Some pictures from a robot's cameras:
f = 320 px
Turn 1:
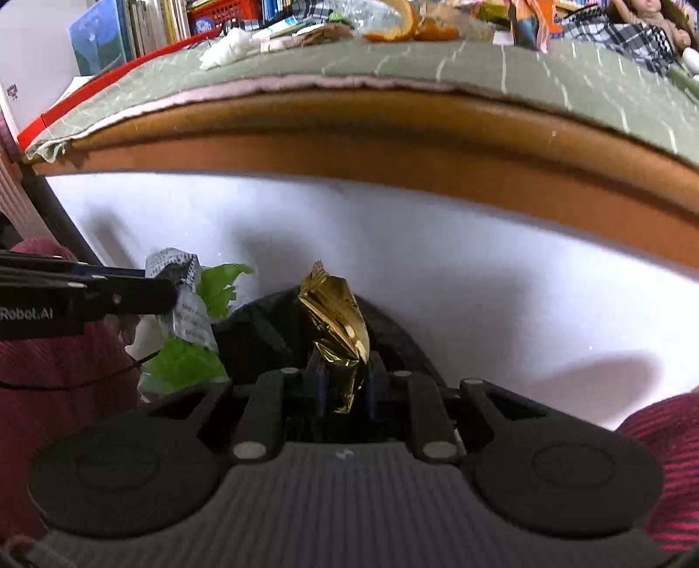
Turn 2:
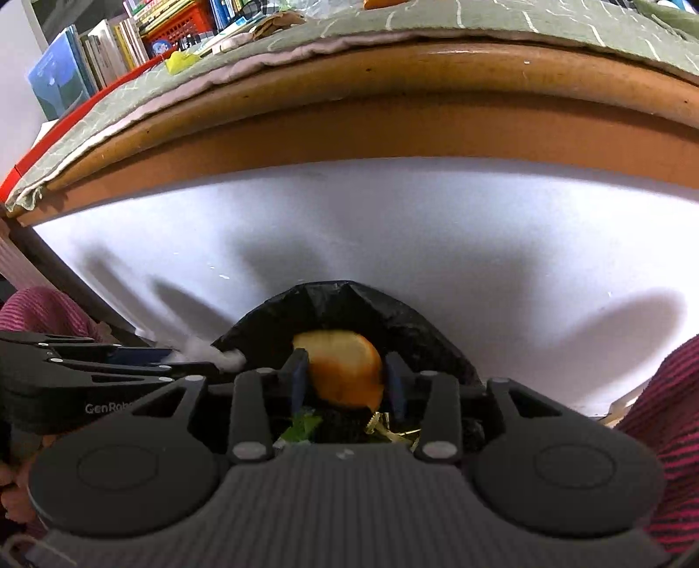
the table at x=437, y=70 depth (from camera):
11.4 centimeters
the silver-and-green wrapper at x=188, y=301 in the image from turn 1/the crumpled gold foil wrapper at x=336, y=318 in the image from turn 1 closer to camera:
the crumpled gold foil wrapper
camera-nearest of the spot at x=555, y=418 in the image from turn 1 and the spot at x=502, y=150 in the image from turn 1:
the spot at x=555, y=418 in the image from turn 1
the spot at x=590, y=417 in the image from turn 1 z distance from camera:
33.5 centimeters
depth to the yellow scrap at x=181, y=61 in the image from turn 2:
26.4 centimeters
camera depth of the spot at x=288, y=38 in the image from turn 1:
24.5 centimeters
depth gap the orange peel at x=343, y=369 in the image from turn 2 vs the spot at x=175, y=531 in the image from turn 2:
9.8 centimeters
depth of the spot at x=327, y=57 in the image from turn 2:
12.5 centimeters
